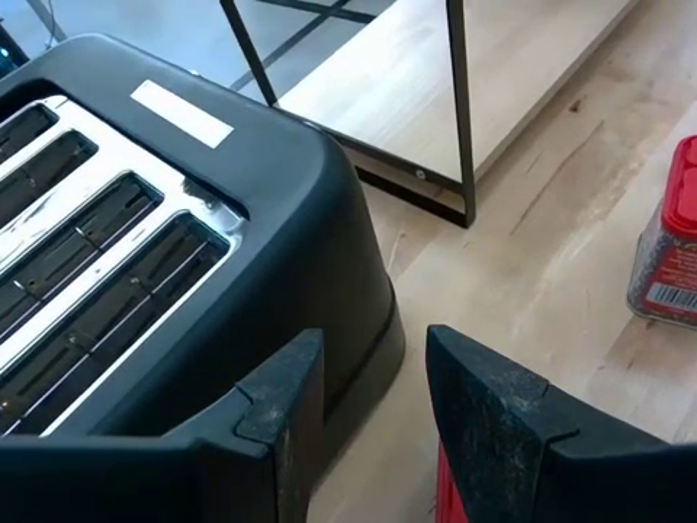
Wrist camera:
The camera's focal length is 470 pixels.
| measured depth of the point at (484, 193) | 367 mm |
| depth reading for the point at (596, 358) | 277 mm |
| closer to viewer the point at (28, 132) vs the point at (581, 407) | the point at (581, 407) |
